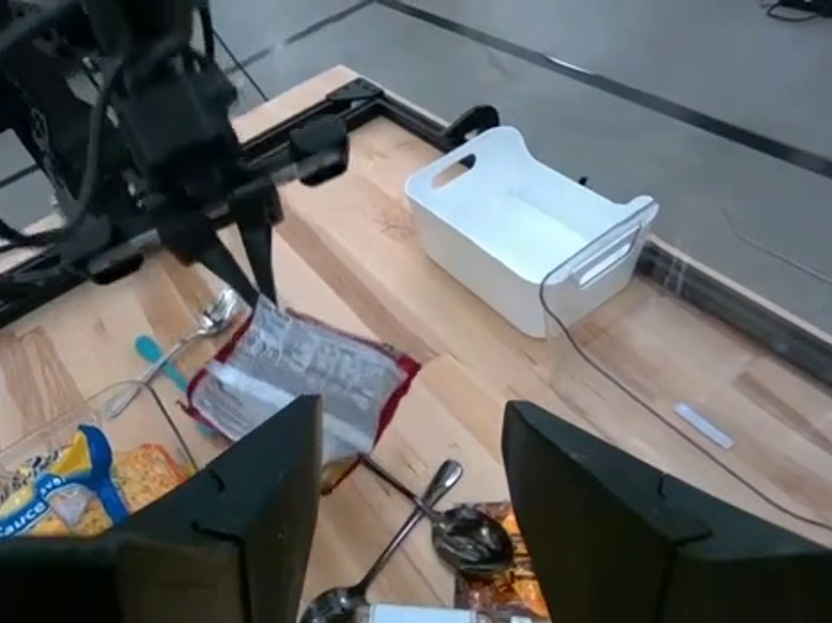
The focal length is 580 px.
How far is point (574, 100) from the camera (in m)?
2.284
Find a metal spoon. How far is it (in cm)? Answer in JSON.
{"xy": [327, 618], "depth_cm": 38.3}
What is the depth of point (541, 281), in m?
0.445
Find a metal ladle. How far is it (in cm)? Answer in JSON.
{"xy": [474, 543], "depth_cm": 38.8}
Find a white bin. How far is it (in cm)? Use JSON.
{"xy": [516, 225], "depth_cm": 59.8}
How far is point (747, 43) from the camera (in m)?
2.306
